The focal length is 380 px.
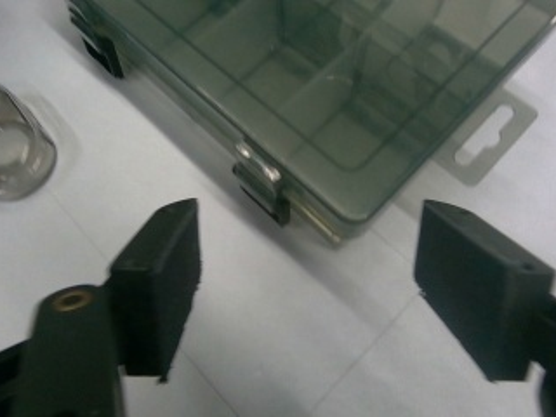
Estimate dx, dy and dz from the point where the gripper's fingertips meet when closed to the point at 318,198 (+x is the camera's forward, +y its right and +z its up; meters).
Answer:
(0.010, 0.006, 0.009)

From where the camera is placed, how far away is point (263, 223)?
0.559ft

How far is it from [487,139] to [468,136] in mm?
11

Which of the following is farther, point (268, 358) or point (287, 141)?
point (268, 358)

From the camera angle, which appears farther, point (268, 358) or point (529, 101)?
point (529, 101)

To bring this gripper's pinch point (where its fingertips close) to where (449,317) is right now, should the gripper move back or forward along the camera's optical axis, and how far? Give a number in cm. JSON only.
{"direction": "back", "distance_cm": 2.6}

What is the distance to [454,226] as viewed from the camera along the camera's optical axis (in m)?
0.084

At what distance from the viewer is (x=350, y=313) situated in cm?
15.6

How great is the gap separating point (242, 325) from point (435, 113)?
4.32 inches

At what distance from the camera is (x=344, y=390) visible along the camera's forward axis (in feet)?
0.482

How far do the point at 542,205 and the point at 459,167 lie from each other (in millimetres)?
60

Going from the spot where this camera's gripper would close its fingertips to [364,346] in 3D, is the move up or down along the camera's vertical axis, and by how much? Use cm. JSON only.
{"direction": "down", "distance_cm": 4.9}

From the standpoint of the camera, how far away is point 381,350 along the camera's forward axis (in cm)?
15.1

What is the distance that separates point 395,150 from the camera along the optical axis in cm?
12.6

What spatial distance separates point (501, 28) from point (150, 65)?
0.458 ft

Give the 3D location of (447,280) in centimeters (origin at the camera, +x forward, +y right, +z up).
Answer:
(8.7, 3.9, -1.6)

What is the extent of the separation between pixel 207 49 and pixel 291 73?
0.051m

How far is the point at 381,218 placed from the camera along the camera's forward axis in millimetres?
168

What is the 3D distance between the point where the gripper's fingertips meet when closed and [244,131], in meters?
0.043

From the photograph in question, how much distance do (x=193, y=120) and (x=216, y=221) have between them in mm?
55

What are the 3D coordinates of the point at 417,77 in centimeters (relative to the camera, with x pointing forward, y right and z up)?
(14.3, 5.3, 5.0)

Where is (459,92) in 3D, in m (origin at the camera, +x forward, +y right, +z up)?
(0.133, 0.064, 0.041)

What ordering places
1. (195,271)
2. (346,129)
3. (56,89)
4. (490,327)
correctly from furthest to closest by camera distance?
(56,89), (346,129), (195,271), (490,327)

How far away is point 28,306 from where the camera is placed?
0.539 feet

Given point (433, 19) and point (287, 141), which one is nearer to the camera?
point (287, 141)

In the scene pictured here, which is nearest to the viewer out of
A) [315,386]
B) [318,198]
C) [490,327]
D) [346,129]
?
[490,327]

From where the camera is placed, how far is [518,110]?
14.2cm
